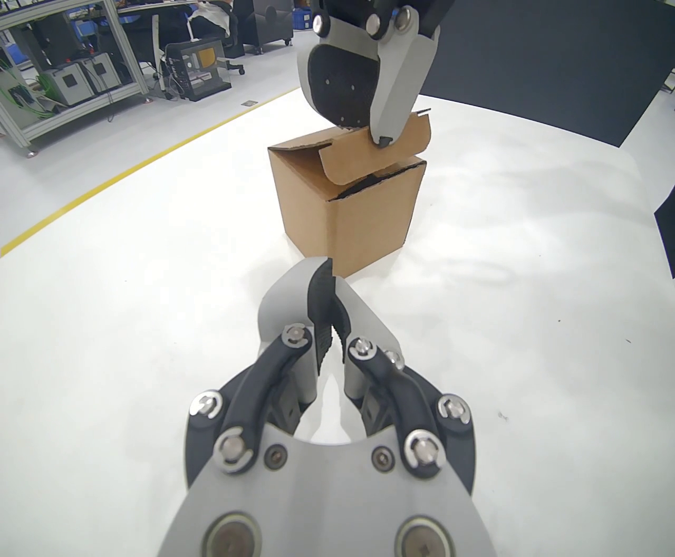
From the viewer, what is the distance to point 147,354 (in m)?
0.178

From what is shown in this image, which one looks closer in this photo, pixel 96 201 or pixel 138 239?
pixel 138 239

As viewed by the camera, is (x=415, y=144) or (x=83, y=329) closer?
(x=415, y=144)

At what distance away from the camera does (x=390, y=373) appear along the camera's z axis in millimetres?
76

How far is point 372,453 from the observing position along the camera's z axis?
0.203 ft

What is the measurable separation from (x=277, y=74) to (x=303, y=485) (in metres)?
3.663

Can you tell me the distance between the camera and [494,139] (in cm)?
35.9

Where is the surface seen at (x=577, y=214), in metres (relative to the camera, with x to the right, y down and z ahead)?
(0.273, -0.074, 0.258)

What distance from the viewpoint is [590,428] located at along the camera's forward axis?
139 mm

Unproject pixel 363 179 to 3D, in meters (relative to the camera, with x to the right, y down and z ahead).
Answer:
(0.022, -0.067, 0.164)

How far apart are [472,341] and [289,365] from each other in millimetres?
152

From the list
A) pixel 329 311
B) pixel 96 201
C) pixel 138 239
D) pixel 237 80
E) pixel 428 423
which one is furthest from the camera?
pixel 237 80

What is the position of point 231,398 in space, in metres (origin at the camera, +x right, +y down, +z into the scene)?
(-0.029, 0.035, 0.075)

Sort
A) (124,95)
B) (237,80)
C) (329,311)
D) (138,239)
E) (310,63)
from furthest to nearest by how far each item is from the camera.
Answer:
(237,80), (124,95), (138,239), (310,63), (329,311)

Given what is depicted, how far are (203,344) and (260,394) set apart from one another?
0.132 m

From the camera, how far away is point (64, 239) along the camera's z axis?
256 millimetres

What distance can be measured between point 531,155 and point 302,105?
379 millimetres

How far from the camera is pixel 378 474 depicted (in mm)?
58

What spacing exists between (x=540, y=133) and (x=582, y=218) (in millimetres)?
214

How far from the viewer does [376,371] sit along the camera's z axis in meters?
0.077

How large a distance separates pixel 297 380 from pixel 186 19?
3.547m

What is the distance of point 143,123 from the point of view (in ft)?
6.551

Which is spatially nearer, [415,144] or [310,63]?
[310,63]
